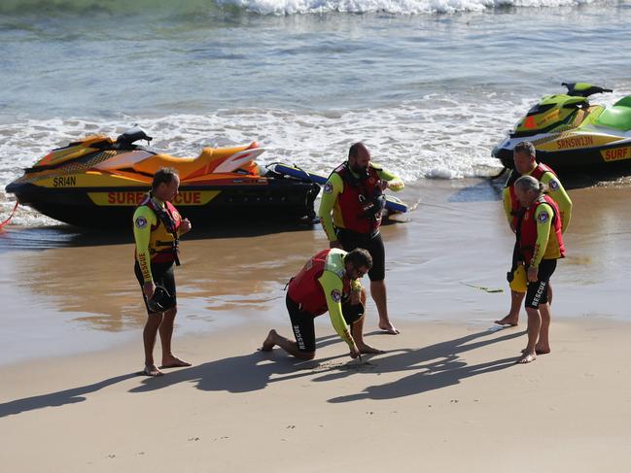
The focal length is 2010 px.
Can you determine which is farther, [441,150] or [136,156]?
[441,150]

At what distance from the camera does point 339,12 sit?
50625 millimetres

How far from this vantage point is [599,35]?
46.6 m

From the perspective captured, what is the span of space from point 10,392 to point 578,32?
118 ft

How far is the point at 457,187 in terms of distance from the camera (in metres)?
25.5

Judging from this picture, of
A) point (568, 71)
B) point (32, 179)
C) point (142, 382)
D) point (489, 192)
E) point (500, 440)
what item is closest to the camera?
point (500, 440)

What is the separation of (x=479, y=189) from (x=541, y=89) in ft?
36.8

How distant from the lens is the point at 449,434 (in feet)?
36.2

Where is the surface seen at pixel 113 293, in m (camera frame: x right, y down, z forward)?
(-1.75, 0.50, 17.44)

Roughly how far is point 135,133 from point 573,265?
520 cm

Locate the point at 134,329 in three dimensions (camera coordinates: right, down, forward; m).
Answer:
(-1.39, 0.72, 15.49)

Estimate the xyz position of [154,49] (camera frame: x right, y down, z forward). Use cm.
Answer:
(-334, -388, 4169)

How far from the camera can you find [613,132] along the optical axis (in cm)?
2558

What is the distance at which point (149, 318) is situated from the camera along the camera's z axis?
1359 cm

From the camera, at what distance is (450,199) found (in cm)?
2433

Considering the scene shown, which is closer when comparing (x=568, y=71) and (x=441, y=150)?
(x=441, y=150)

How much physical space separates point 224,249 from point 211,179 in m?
1.31

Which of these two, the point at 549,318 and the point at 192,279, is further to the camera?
the point at 192,279

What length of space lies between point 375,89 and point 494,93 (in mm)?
2095

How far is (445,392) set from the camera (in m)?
12.6

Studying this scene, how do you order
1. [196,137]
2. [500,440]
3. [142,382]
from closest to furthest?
1. [500,440]
2. [142,382]
3. [196,137]

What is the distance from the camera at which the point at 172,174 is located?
43.3ft

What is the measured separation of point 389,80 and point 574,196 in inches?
511
